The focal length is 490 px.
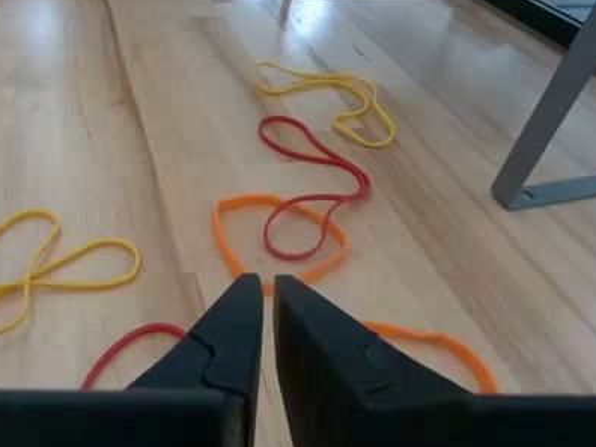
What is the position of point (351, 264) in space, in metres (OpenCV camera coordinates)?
(0.023, 0.018, 0.225)

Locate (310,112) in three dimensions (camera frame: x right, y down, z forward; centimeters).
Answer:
(0.7, -7.1, 31.4)

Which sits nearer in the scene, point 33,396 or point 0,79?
point 33,396

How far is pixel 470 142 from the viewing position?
1.050ft

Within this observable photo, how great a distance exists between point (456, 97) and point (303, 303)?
1.027ft

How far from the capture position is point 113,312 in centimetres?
18.2

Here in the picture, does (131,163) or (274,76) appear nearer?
(131,163)

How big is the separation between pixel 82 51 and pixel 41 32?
0.045 metres

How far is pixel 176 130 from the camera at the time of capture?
27.5 cm

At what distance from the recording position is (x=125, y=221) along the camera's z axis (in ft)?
0.710

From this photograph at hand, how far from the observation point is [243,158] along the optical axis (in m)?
0.266

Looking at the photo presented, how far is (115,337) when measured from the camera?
174 millimetres

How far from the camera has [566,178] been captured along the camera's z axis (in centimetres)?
30.8

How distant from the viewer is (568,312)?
22.9 cm

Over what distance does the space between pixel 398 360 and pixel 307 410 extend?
1.7 centimetres

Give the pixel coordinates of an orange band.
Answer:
(277,238)

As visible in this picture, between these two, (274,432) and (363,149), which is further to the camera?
(363,149)

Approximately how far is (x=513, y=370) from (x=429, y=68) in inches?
10.27
